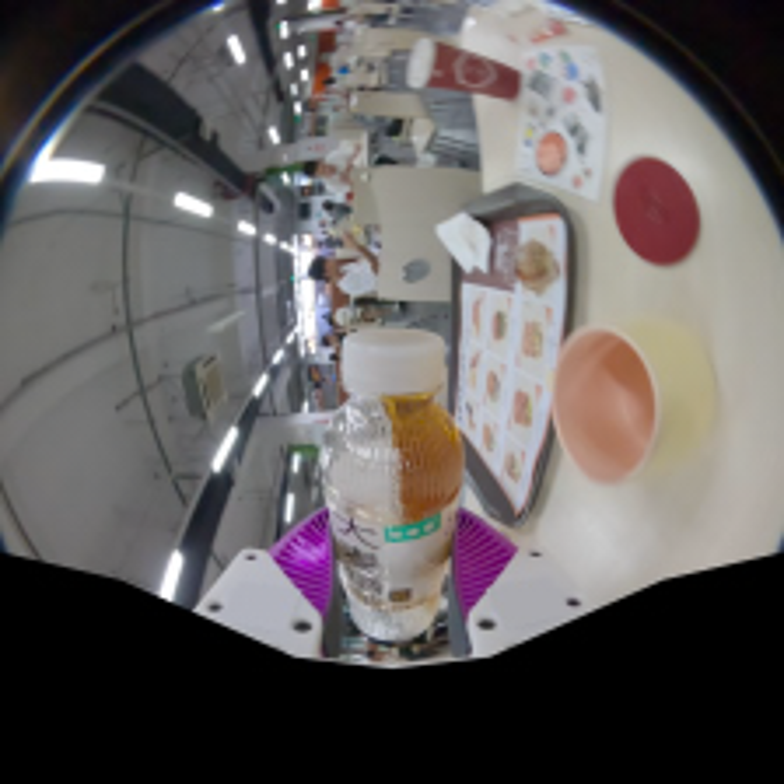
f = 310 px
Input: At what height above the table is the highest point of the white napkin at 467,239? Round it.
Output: Around 4 centimetres
